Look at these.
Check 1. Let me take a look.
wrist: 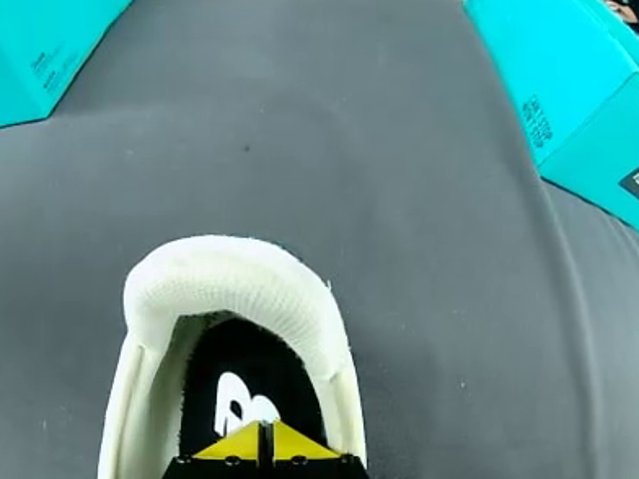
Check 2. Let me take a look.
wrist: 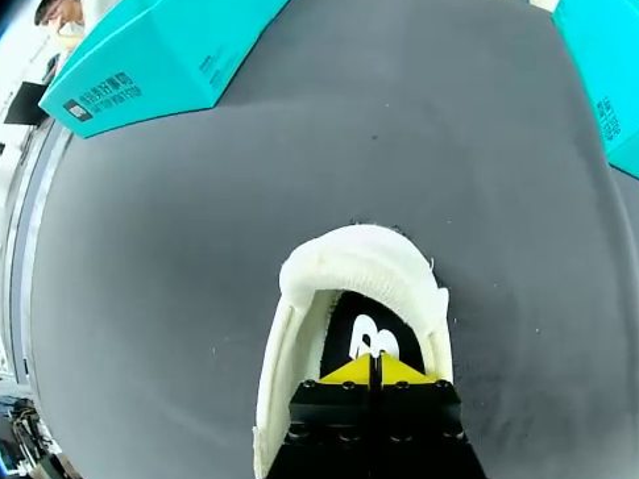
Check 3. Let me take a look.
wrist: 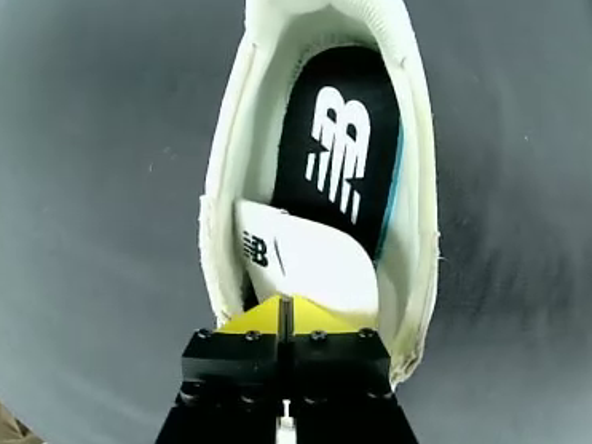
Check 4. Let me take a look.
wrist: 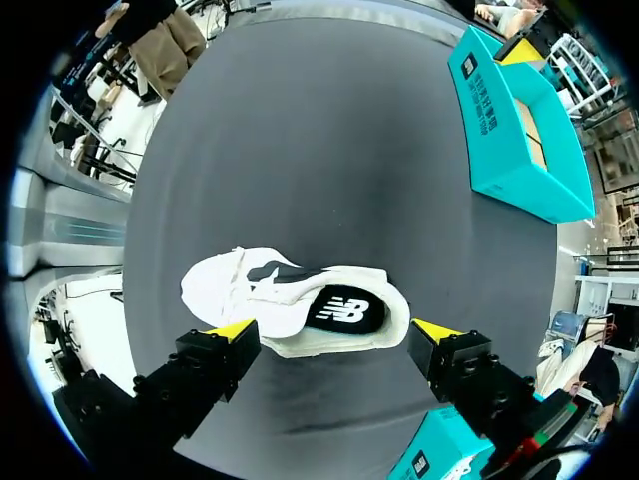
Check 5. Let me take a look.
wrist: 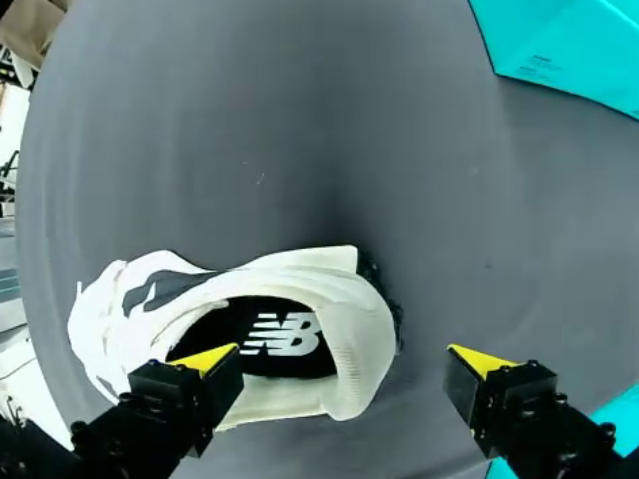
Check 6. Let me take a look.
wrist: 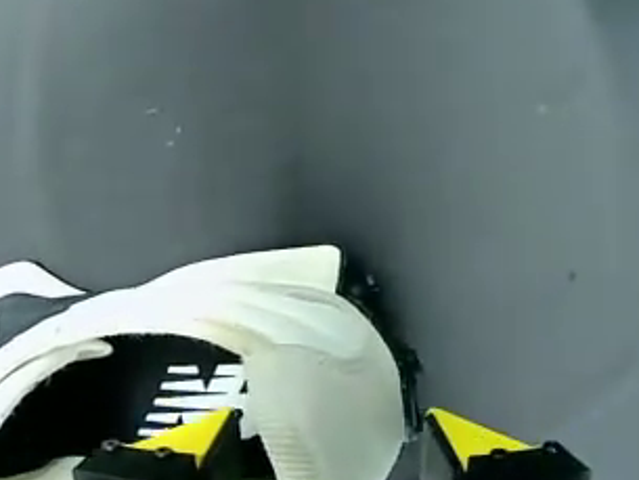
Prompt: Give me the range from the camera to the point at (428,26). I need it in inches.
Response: 7.1 in

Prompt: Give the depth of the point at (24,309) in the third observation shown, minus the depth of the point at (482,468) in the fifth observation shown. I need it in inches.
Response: 2.1 in

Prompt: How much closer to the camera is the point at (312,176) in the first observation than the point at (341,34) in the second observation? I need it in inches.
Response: 1.6 in

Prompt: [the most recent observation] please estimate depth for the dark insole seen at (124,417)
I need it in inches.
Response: 5.9 in

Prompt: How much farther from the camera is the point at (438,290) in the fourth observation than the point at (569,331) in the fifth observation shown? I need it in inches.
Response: 3.5 in

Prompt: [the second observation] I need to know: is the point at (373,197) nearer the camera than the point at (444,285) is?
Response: no

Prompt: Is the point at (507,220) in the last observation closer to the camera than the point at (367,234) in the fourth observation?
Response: yes

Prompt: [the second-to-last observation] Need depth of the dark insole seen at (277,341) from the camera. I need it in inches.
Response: 6.8 in

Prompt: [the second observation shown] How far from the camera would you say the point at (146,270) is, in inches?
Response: 9.0 in

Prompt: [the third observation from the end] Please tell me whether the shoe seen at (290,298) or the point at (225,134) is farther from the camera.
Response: the point at (225,134)

